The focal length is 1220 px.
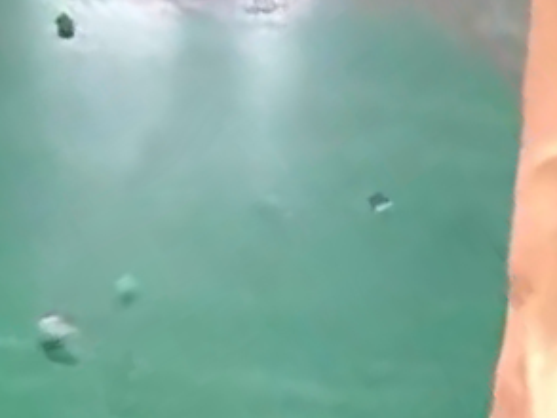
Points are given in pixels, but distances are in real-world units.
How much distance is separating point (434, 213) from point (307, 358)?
0.340 ft

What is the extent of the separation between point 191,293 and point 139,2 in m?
0.215

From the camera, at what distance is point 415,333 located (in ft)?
1.809

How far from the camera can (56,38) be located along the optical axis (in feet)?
2.218

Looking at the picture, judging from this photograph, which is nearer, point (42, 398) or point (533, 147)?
point (533, 147)

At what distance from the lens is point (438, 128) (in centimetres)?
64.0

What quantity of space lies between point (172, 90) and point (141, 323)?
0.164 meters

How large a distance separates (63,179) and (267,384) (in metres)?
0.165

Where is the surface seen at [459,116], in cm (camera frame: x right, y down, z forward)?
(9.4, -4.9, 64.6)

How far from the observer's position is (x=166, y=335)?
556 millimetres

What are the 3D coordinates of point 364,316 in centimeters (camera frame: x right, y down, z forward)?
(3.8, 4.8, 56.0)

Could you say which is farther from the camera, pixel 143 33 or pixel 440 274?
pixel 143 33

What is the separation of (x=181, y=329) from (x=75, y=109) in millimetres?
157

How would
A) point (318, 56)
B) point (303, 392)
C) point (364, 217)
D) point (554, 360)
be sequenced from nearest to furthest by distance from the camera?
1. point (554, 360)
2. point (303, 392)
3. point (364, 217)
4. point (318, 56)

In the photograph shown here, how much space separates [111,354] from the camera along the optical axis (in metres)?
0.549

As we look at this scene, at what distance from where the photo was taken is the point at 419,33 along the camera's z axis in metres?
0.697

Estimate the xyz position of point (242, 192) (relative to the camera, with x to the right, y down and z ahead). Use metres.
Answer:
(-0.019, -0.008, 0.620)

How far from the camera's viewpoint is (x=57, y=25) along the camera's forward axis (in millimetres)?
679

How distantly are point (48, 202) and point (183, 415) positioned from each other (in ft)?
0.482

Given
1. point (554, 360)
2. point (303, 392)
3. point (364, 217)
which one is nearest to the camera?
point (554, 360)

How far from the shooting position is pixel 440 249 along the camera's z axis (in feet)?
1.911

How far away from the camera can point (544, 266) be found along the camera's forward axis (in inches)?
14.86
